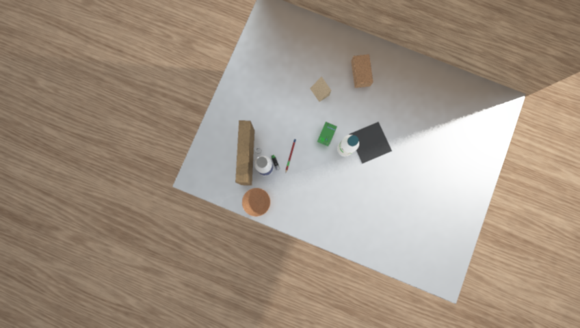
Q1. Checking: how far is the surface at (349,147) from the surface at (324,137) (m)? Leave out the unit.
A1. 0.107

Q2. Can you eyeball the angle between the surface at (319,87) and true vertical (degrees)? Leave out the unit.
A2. 39

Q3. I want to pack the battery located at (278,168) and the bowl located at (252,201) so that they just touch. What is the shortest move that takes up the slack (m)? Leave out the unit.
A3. 0.078

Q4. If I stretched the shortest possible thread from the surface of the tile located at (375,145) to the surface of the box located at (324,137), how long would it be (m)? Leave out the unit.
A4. 0.046

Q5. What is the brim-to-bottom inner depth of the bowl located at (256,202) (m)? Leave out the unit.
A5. 0.035

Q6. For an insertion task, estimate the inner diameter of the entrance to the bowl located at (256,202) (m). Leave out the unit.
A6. 0.085

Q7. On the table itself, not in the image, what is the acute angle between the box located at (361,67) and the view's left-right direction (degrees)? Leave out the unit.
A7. 84

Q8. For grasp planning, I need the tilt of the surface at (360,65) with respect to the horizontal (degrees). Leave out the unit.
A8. 0

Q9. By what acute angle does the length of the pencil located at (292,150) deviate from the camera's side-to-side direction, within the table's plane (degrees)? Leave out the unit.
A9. 74

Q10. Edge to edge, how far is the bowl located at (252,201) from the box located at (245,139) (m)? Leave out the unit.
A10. 0.012

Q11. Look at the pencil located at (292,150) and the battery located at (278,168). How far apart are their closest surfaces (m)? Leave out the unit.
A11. 0.016

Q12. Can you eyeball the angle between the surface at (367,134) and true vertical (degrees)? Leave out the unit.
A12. 90

